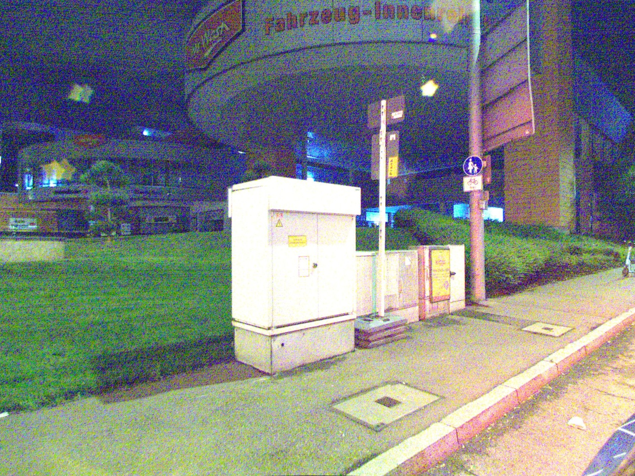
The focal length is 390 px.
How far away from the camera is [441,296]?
22.4 ft

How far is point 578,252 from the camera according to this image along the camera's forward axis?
751 inches

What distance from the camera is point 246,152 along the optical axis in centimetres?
4941

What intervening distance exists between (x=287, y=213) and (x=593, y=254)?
60.4ft

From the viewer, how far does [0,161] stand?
5244cm

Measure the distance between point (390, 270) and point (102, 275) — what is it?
4560 millimetres

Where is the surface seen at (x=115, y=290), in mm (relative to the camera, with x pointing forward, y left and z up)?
(5744, 2960, -747)

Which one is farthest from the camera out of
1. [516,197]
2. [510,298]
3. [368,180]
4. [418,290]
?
[368,180]

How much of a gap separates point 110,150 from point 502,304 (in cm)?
5002

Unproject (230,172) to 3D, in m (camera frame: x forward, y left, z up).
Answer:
(53.97, 11.96, 8.63)

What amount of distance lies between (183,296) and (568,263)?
14818 mm

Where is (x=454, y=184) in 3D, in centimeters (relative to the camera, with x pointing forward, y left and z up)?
(4420, -1533, 577)

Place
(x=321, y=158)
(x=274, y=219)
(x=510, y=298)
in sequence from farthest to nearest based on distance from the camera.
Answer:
(x=321, y=158), (x=510, y=298), (x=274, y=219)

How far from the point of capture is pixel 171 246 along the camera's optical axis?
427 inches

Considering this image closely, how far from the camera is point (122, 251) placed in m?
9.75

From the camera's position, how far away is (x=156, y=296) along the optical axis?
590cm

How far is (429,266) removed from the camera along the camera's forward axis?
656 centimetres

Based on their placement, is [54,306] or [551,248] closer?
[54,306]

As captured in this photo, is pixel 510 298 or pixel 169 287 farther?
pixel 510 298

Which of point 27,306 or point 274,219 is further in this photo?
point 27,306

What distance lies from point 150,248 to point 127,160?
4970cm

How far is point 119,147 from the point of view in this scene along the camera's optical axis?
4738cm

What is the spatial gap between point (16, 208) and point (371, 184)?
1898 inches
